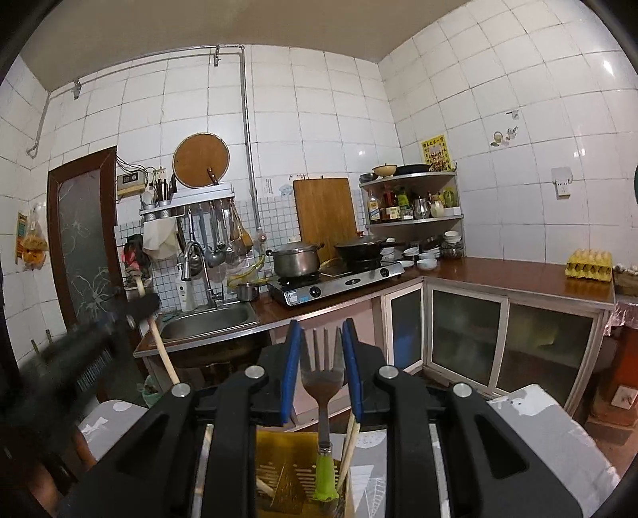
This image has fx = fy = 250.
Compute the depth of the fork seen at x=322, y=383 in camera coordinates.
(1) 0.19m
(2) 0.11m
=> 2
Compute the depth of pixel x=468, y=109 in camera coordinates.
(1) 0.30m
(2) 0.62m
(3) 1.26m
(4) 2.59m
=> 3
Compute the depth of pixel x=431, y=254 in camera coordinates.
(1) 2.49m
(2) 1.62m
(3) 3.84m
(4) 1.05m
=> 2
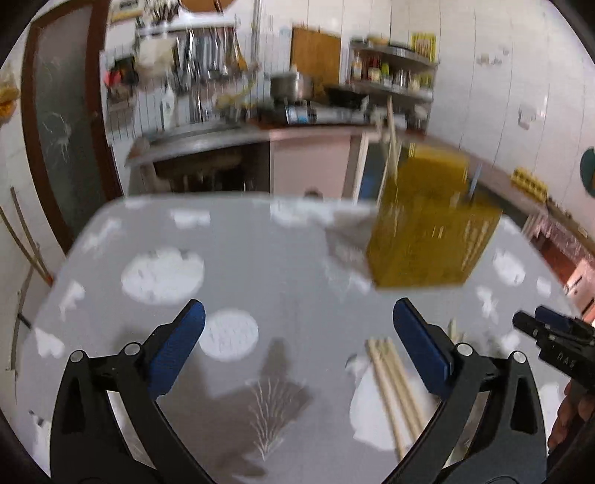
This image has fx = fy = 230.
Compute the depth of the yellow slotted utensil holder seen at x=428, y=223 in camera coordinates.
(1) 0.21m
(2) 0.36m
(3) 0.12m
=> 1
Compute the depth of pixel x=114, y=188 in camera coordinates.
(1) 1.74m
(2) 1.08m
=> 2
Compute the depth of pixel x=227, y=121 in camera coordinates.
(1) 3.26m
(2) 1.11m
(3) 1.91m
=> 2
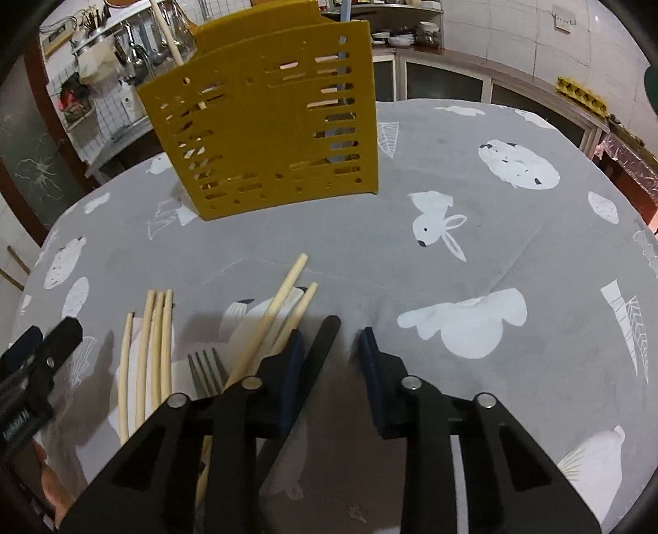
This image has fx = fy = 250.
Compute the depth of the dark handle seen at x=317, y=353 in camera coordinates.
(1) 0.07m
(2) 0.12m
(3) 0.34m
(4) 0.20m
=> 2
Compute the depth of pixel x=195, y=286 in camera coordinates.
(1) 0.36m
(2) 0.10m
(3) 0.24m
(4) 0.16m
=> 4
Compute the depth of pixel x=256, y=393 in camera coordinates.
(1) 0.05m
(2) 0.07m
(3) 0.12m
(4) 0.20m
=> 2
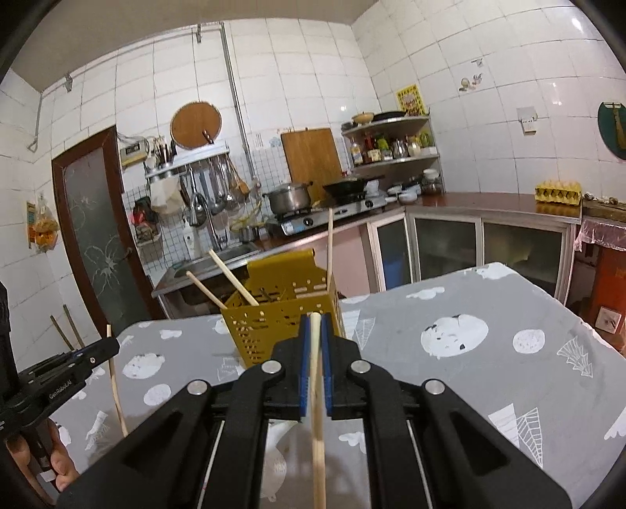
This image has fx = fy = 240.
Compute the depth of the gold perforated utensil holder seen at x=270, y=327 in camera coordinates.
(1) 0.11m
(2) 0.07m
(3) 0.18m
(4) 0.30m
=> 4
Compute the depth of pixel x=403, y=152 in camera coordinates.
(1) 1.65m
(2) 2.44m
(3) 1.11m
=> 1
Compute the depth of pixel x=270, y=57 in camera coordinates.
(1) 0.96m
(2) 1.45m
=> 2
